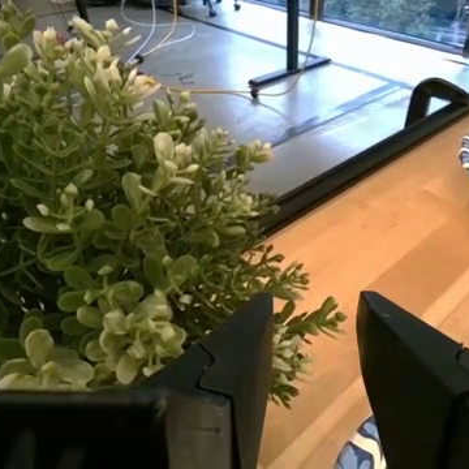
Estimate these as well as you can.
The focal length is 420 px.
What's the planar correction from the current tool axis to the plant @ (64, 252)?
left: 0.071 meters and up: 0.011 meters

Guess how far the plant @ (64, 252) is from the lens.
0.119 meters

